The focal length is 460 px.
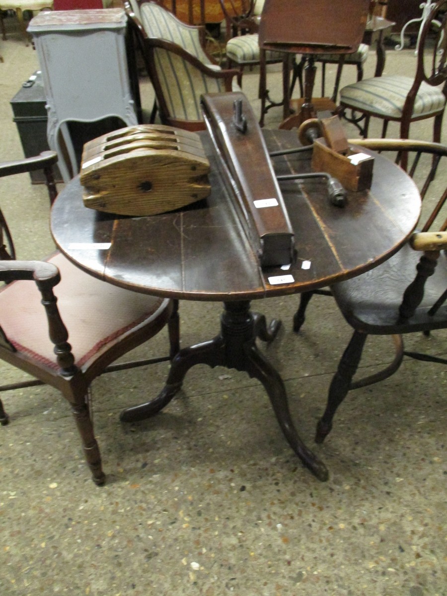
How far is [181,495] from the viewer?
1396 mm

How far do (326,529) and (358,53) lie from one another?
321 centimetres

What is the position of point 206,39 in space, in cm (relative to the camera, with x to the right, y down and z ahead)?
(-19, -287, 515)

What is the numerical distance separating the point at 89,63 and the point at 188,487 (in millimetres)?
2037

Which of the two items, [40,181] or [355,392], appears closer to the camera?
[355,392]

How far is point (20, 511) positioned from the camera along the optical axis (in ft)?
4.47

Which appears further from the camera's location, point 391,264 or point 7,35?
point 7,35

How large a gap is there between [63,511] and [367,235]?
45.3 inches

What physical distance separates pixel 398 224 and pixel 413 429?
0.84 meters

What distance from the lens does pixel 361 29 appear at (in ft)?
7.55

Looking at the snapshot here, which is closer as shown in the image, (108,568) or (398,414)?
(108,568)

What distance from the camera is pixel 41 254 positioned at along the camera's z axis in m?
2.38

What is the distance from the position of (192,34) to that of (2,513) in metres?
3.10

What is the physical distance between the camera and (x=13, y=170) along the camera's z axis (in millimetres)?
1357

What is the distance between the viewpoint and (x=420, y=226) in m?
2.53

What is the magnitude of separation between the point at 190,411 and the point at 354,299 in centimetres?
73

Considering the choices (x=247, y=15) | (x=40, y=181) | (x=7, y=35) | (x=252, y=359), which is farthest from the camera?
(x=7, y=35)

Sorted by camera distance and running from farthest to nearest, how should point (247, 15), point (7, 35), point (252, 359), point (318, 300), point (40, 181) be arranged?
point (7, 35)
point (247, 15)
point (40, 181)
point (318, 300)
point (252, 359)

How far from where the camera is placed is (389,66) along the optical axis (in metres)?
5.08

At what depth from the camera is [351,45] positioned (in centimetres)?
234

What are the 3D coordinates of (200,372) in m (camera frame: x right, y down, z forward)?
(-0.09, 0.29, 1.80)

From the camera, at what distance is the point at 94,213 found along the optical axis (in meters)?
1.12

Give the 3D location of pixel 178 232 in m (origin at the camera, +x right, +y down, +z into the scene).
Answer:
(-0.10, -0.15, 1.04)
